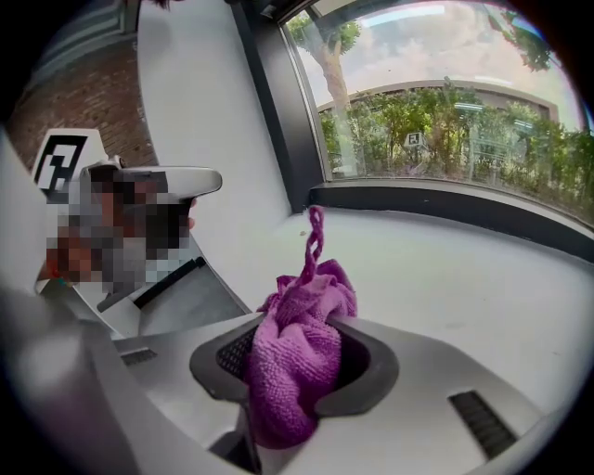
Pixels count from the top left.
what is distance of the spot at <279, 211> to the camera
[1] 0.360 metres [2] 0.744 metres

1

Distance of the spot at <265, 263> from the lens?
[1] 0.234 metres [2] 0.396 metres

1

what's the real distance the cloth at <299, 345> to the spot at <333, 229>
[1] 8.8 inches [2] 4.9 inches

1

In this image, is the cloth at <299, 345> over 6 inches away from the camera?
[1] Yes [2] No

2

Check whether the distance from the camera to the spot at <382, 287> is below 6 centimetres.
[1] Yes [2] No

2

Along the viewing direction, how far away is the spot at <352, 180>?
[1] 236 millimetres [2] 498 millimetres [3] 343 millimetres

3

